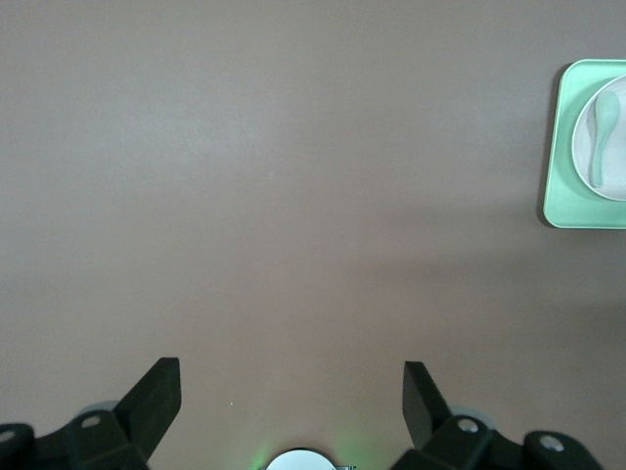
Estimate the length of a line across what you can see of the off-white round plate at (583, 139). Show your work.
True span ≈ 16.4 cm
Edge pixels: (599, 89), (599, 194)
Apparent span = 194 − 89 = 105 px
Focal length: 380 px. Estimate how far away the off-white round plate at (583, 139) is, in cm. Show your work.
Distance from the camera = focal length × true span ÷ apparent span = 380 × 16.4 ÷ 105 = 59.4 cm
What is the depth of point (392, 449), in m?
0.721
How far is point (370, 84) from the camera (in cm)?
60.2
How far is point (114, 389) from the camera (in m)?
0.698
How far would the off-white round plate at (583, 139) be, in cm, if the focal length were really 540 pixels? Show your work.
Distance from the camera = focal length × true span ÷ apparent span = 540 × 16.4 ÷ 105 = 84.3 cm
